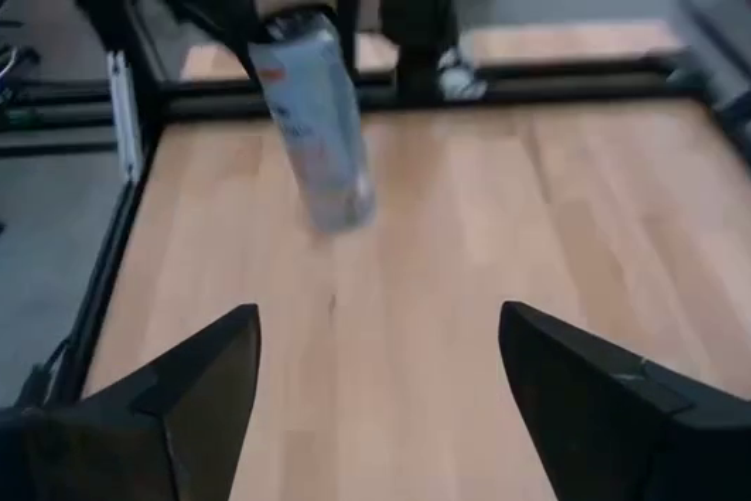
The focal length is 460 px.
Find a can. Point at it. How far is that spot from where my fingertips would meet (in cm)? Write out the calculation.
Where the fingertips would meet: pixel (383, 333), depth ≈ 10.9 cm
Can: pixel (296, 54), depth ≈ 25.5 cm
Ahead = object depth − fingertip depth = 25.5 − 10.9 = 14.6 cm
Right of the fingertips ≈ -3.4 cm
Down from the fingertips ≈ -13.0 cm
Total distance = √(ahead² + right² + down²) = √(14.6² + (-3.4)² + (-13.0)²) = 19.8 cm
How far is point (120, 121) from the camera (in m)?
0.562
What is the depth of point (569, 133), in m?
0.580
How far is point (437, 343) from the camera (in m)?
0.428
